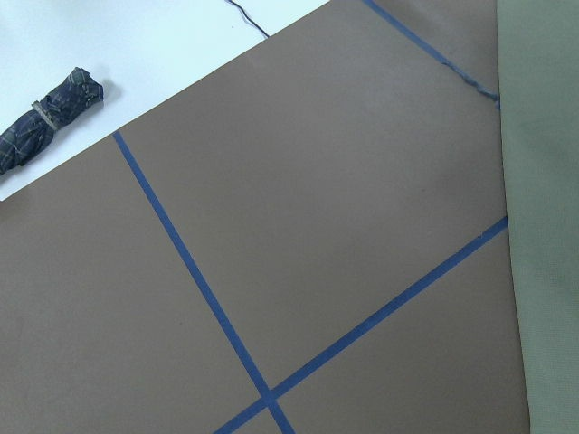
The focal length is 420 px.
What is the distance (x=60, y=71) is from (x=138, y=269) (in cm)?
40.6

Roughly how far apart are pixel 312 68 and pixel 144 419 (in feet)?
1.573

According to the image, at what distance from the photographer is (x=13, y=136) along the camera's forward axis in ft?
1.978

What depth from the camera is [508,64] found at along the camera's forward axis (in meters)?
0.541

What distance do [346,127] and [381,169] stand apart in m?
0.077

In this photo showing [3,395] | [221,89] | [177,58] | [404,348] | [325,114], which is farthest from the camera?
[177,58]

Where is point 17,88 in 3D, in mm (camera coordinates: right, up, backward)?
(-441, 213, -679)

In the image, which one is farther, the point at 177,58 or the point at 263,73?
the point at 177,58

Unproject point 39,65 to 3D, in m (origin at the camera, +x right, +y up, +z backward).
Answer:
(-0.417, 0.256, -0.697)

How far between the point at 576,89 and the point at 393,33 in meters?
0.245

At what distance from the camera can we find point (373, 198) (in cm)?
48.5

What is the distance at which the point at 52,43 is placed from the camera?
0.717 meters

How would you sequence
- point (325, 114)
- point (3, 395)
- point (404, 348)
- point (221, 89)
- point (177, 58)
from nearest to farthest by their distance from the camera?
1. point (404, 348)
2. point (3, 395)
3. point (325, 114)
4. point (221, 89)
5. point (177, 58)

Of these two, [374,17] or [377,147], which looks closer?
[377,147]

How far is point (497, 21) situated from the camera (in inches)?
22.73

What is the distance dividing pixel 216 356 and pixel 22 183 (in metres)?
0.385

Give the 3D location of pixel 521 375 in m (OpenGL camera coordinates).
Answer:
(0.210, -0.142, -0.381)

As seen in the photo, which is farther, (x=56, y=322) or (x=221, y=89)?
(x=221, y=89)

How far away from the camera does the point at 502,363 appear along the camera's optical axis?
38.8 cm

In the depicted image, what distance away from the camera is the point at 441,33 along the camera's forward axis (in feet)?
1.912

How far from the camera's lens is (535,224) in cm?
44.1

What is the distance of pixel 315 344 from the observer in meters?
0.421

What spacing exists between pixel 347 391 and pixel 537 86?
1.413 ft
